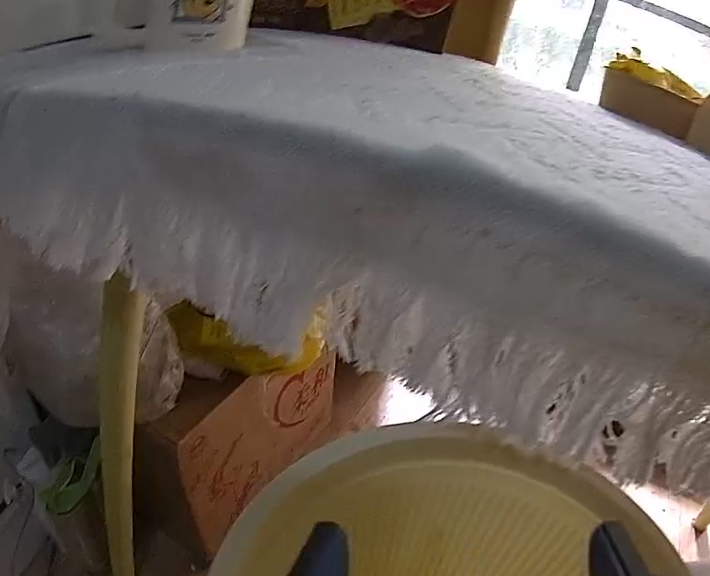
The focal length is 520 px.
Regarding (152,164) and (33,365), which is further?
(33,365)

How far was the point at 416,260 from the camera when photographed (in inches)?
8.55

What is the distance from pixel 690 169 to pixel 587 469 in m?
0.280

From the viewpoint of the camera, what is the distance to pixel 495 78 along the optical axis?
21.17 inches

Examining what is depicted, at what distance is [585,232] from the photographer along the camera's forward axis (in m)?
0.184

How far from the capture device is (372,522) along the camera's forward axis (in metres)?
0.251

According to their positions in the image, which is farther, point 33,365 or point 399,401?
point 399,401

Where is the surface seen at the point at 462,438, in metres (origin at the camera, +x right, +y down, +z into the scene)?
(0.054, 0.076, 0.249)

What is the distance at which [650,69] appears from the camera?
543 mm

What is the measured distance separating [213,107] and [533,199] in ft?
0.512

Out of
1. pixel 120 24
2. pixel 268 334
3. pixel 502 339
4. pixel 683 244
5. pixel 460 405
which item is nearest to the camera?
pixel 683 244

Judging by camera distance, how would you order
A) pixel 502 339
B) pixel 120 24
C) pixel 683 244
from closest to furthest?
pixel 683 244 < pixel 502 339 < pixel 120 24

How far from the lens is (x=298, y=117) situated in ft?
0.758

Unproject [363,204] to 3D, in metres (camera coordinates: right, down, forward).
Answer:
(0.003, -0.035, 0.218)

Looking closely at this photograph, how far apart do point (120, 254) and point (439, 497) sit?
0.771 feet

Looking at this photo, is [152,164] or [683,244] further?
[152,164]

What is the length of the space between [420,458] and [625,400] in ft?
0.354

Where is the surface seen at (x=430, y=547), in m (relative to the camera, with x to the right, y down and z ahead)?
(0.040, 0.146, 0.265)

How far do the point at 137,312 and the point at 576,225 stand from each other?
1.326ft

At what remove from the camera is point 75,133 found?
0.275m

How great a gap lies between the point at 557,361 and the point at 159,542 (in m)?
0.788

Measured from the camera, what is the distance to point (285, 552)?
20.4 cm

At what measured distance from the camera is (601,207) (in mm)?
191
